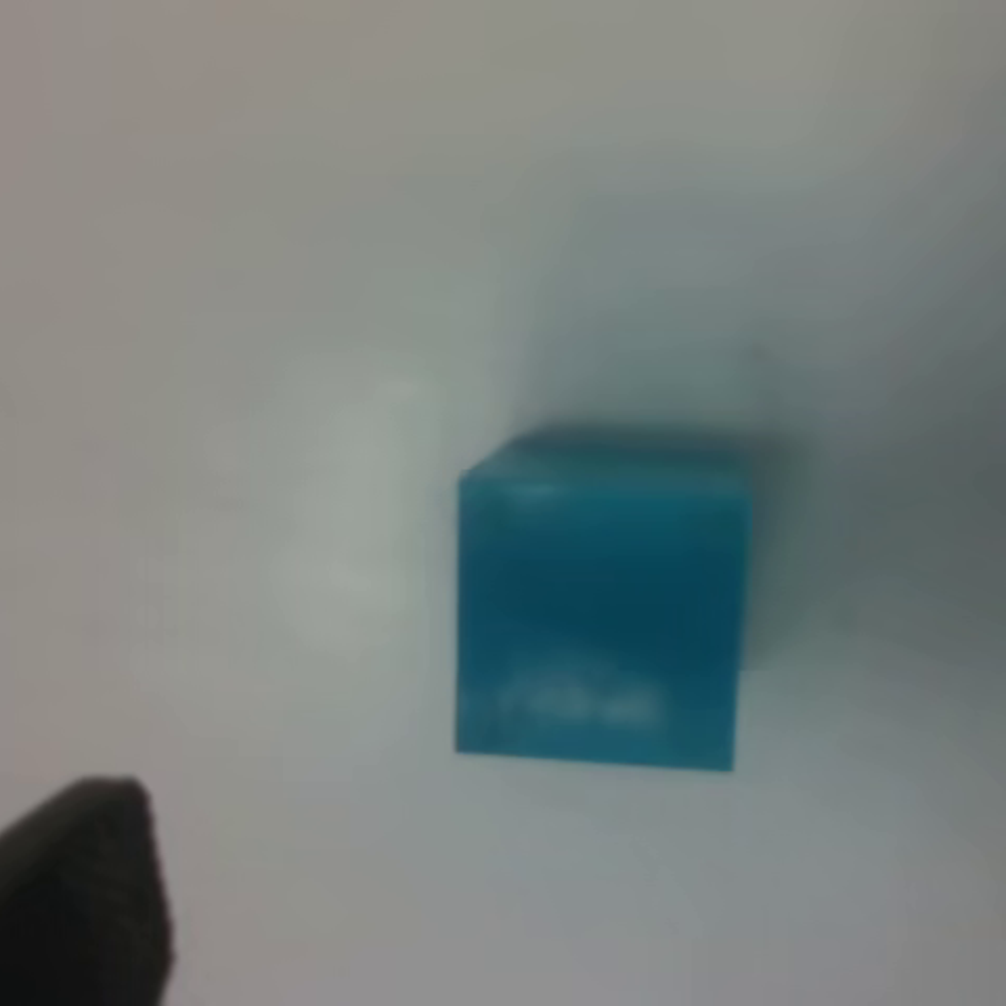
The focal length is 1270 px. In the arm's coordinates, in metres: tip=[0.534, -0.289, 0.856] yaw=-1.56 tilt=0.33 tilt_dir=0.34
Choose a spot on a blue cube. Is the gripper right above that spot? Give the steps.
Blue cube: at (602, 543)
Going straight down, the gripper lands at: (671, 685)
Error right in the picture ≈ -0.010 m
Error up in the picture ≈ 0.019 m
Picture right, in the arm's axes = (cos(yaw), sin(yaw)) = (cos(-1.56), sin(-1.56)) = (0.011, -1.000)
Picture up, in the arm's axes = (-sin(yaw), cos(yaw)) = (1.000, 0.011)
Move = error right × picture right + error up × picture up = -0.010 × (0.011, -1.000) + 0.019 × (1.000, 0.011) = (0.019, 0.010) m
New position = tip + move = (0.534, -0.289) + (0.019, 0.010) = (0.553, -0.279) m
Length of the move = √(0.019² + 0.010²) = 0.021 m
Lined up (within 0.02 m)? 0.021 ≥ 0.02, so no
